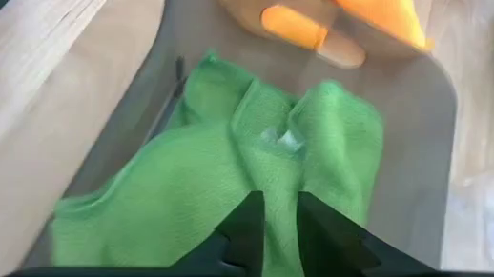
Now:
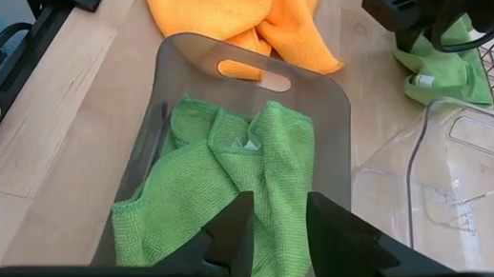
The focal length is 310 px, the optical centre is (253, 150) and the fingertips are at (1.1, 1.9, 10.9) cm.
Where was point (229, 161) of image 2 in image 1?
[254, 157]
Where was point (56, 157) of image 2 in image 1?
[26, 108]
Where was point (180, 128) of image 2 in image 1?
[196, 96]
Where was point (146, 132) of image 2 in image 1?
[150, 95]
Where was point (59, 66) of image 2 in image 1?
out of view
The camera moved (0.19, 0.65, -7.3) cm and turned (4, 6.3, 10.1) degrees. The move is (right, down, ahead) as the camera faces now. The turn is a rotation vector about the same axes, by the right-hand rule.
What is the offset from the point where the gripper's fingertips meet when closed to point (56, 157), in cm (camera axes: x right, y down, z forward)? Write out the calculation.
Match in image 1: (26, 108)
Lens distortion: small
Corrected for the turn = (26, 108) rotated by (-4, -6.3, -10.1) degrees = (-33, 174)
Shift in x = -33 − 56 = -89 px
Pixels from centre = -33 − 253 = -286 px
Depth = (focal length × move right − pixels from centre × move ahead) ÷ shift = (310 × 0.19 − (-286) × (-7.3)) ÷ (-89) = (58.9 − 2087.8) ÷ (-89) = -2028.9 ÷ (-89) = 22.8 cm
Right of the camera = (x − centre x) × depth ÷ focal length = (56 − 253) × 22.8 ÷ 310 = -14.5 cm
Down from the camera = (y − centre y) × depth ÷ focal length = (157 − 150) × 22.8 ÷ 310 = 0.5 cm
From the fingertips = (right, down, depth) − fingertips = (-14.5, 0.5, 22.8) − (1.1, 1.9, 10.9) = (-15.6, -1.4, 11.9) cm
Between the fingers? no
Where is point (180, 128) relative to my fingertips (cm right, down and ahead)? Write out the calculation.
Match in image 1: (196, 96)
Lens distortion: small
Corrected for the turn = (196, 96) rotated by (-4, -6.3, -10.1) degrees = (154, 131)
Shift in x = 154 − 180 = -26 px
Pixels from centre = 154 − 253 = -99 px
Depth = (focal length × move right − pixels from centre × move ahead) ÷ shift = (310 × 0.19 − (-99) × (-7.3)) ÷ (-26) = (58.9 − 722.7) ÷ (-26) = -663.8 ÷ (-26) = 25.5 cm
Right of the camera = (x − centre x) × depth ÷ focal length = (180 − 253) × 25.5 ÷ 310 = -6.0 cm
Down from the camera = (y − centre y) × depth ÷ focal length = (128 − 150) × 25.5 ÷ 310 = -1.8 cm
From the fingertips = (right, down, depth) − fingertips = (-6.0, -1.8, 25.5) − (1.1, 1.9, 10.9) = (-7.1, -3.7, 14.6) cm
Between the fingers? no
